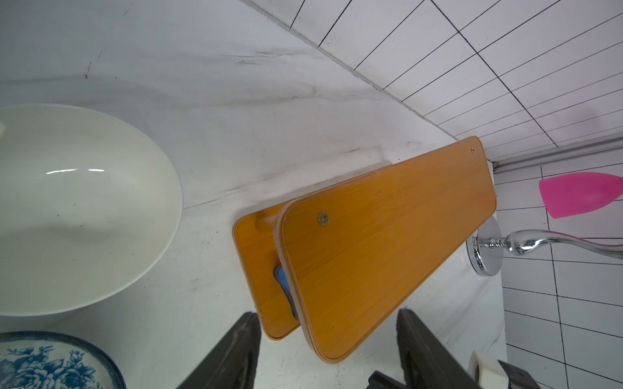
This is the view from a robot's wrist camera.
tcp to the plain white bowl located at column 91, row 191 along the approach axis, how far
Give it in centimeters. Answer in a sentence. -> Along where the gripper points, the separation between its tips and the plain white bowl located at column 91, row 191 is 10.2 centimeters.
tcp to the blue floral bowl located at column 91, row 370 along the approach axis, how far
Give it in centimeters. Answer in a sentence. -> Along where the gripper points, the separation between its tips and the blue floral bowl located at column 91, row 370 is 2.6 centimeters.
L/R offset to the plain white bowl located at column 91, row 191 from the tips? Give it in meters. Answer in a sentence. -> Lining my fingers up with the plain white bowl located at column 91, row 191 takes a sideways move of 0.192 meters left.
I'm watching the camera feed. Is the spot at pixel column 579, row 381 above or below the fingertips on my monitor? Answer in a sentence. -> The spot at pixel column 579, row 381 appears below the fingertips in the camera image.
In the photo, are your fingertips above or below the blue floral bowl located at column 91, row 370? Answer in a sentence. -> The fingertips appear above the blue floral bowl located at column 91, row 370 in the photo.
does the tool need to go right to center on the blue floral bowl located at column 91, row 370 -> nope
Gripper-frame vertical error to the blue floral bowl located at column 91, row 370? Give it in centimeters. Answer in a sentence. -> In the gripper's frame, the vertical correction needed to align with the blue floral bowl located at column 91, row 370 is 8.9 centimeters down.
